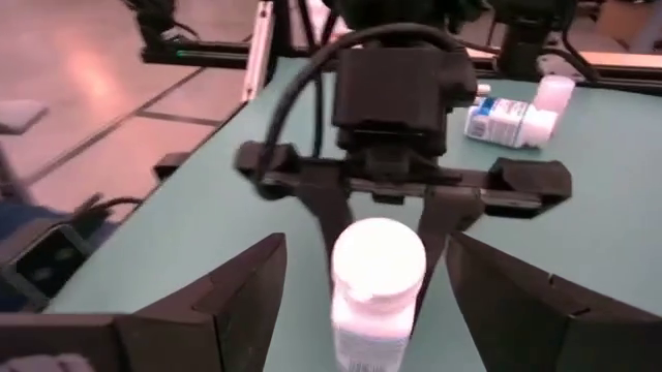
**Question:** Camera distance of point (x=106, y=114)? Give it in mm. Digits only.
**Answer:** 2253

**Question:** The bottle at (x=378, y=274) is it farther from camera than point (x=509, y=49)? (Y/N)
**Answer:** N.

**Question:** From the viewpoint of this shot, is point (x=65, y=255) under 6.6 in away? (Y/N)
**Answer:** N.

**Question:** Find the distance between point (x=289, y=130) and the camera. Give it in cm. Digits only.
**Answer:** 40.2

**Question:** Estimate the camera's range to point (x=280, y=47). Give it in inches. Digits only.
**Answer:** 21.0

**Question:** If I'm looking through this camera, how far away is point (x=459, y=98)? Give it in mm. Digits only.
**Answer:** 141

